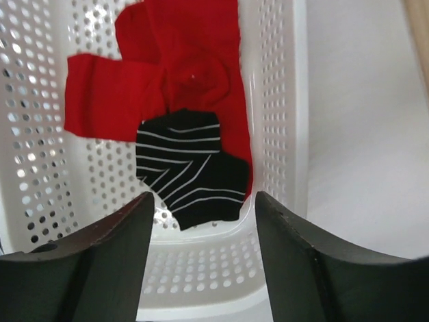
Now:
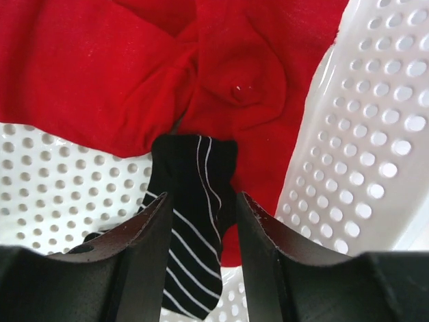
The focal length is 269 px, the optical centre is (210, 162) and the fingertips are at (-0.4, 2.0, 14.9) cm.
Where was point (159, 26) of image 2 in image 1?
[147, 61]
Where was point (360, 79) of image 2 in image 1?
[270, 61]
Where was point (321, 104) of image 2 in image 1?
[257, 85]
